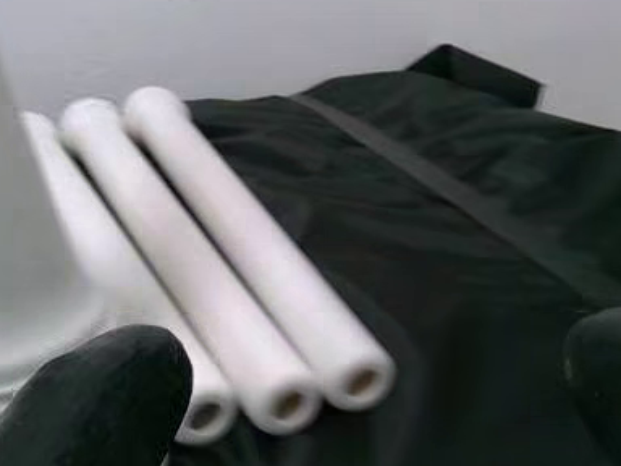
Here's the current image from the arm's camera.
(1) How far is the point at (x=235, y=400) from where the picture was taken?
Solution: 215mm.
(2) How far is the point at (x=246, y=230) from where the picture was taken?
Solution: 301mm.
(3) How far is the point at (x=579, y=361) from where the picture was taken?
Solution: 95mm.
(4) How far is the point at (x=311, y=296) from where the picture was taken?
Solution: 248mm.
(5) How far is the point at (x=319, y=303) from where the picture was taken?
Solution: 242mm.
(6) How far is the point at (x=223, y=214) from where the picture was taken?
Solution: 318mm.
